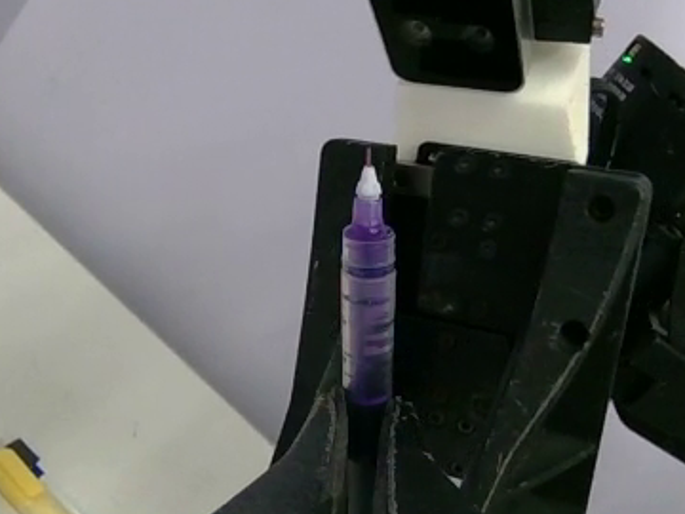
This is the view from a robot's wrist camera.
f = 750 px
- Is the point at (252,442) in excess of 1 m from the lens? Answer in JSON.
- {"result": false}
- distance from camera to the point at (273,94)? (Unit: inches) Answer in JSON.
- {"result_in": 28.6}
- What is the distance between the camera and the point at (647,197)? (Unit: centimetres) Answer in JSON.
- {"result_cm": 18.7}
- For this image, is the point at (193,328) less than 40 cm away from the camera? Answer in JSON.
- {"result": false}
